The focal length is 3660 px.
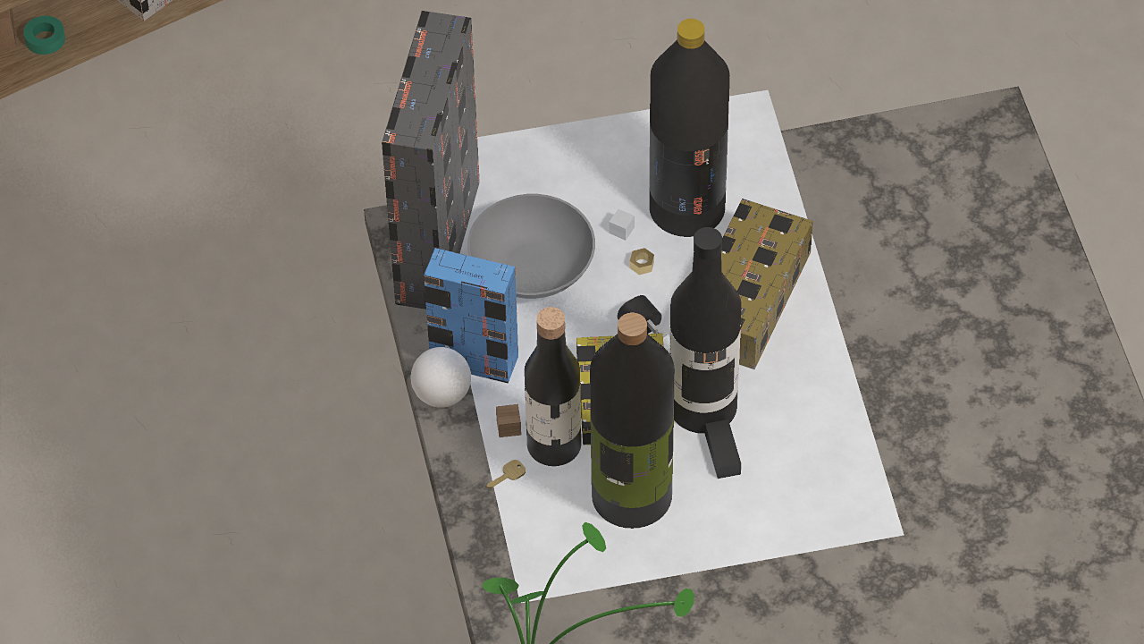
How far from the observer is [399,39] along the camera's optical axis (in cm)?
534.9

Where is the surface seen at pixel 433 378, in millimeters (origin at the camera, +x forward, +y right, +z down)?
(4009, -152, 62)

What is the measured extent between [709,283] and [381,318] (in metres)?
1.26

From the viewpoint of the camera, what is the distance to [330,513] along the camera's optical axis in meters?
4.85

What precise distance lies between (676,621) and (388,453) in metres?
1.09

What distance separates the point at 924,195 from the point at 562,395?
574mm

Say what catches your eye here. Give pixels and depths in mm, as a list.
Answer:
- box [763, 268]: 4091 mm
- bottle [688, 133]: 4047 mm

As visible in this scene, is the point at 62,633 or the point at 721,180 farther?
the point at 62,633

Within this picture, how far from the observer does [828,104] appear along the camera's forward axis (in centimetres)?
526.6

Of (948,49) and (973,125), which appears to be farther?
(948,49)

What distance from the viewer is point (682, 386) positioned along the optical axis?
3.98 m

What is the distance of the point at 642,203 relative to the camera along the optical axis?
13.865 ft

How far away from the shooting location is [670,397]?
380.7cm

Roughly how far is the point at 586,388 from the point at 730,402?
0.16 m

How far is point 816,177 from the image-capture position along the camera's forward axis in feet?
13.93

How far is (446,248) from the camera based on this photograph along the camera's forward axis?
4088mm

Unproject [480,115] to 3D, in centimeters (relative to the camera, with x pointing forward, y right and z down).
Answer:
(526.1, -13.2, -29.6)

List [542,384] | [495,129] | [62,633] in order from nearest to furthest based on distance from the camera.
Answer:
1. [542,384]
2. [62,633]
3. [495,129]
